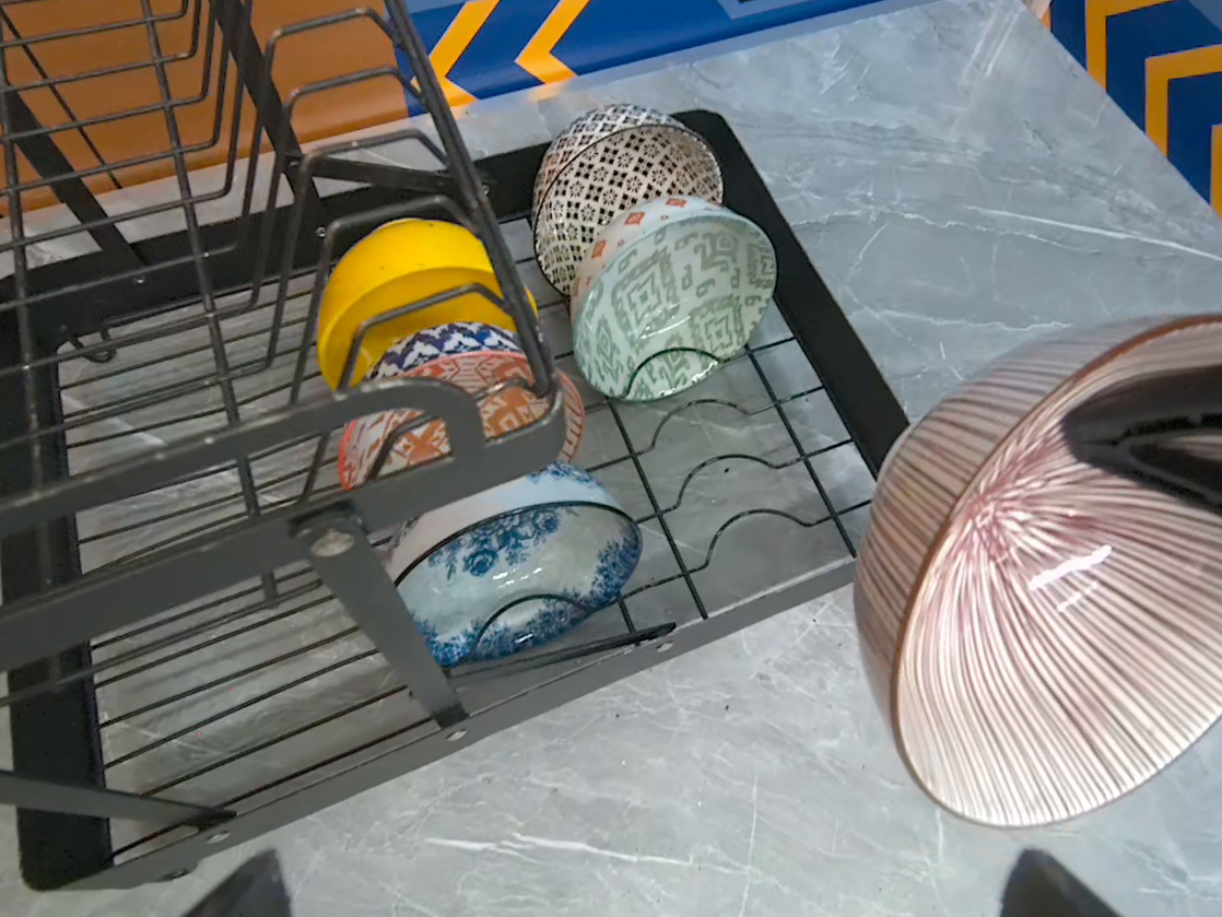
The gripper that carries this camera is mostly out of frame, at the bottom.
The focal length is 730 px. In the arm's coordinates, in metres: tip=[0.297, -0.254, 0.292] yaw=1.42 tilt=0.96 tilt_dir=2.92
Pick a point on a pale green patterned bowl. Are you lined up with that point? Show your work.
Pale green patterned bowl: at (680, 273)
Where the gripper would land if lowered vertically: (583, 897)
Error right in the image ~ 0.047 m
Error up in the image ~ 0.305 m
Image right, in the arm's axes = (cos(yaw), sin(yaw)) = (cos(1.42), sin(1.42)) = (0.150, 0.989)
Image up, in the arm's axes = (-sin(yaw), cos(yaw)) = (-0.989, 0.150)
Move = error right * image right + error up * image up = 0.047 * (0.150, 0.989) + 0.305 * (-0.989, 0.150) = (-0.295, 0.092) m
Goal = tip + move = (0.297, -0.254) + (-0.295, 0.092) = (0.002, -0.162) m
Distance to move = sqrt((-0.295)**2 + 0.092**2) = 0.309 m
Lined up (within 0.02 m)? 0.309 >= 0.02, so no
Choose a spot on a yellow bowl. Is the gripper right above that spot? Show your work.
Yellow bowl: at (418, 259)
Where the gripper would land if lowered vertically: (583, 897)
Error right in the image ~ -0.087 m
Error up in the image ~ 0.244 m
Image right, in the arm's axes = (cos(yaw), sin(yaw)) = (cos(1.42), sin(1.42)) = (0.150, 0.989)
Image up, in the arm's axes = (-sin(yaw), cos(yaw)) = (-0.989, 0.150)
Move = error right * image right + error up * image up = -0.087 * (0.150, 0.989) + 0.244 * (-0.989, 0.150) = (-0.254, -0.049) m
Goal = tip + move = (0.297, -0.254) + (-0.254, -0.049) = (0.043, -0.303) m
Distance to move = sqrt((-0.254)**2 + (-0.049)**2) = 0.259 m
Lined up (within 0.02 m)? 0.259 >= 0.02, so no
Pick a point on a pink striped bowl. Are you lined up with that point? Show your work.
Pink striped bowl: at (1073, 614)
Where the gripper would land if lowered vertically: (583, 897)
Error right in the image ~ 0.129 m
Error up in the image ~ 0.063 m
Image right, in the arm's axes = (cos(yaw), sin(yaw)) = (cos(1.42), sin(1.42)) = (0.150, 0.989)
Image up, in the arm's axes = (-sin(yaw), cos(yaw)) = (-0.989, 0.150)
Move = error right * image right + error up * image up = 0.129 * (0.150, 0.989) + 0.063 * (-0.989, 0.150) = (-0.043, 0.137) m
Goal = tip + move = (0.297, -0.254) + (-0.043, 0.137) = (0.254, -0.117) m
Distance to move = sqrt((-0.043)**2 + 0.137**2) = 0.144 m
Lined up (within 0.02 m)? 0.144 >= 0.02, so no
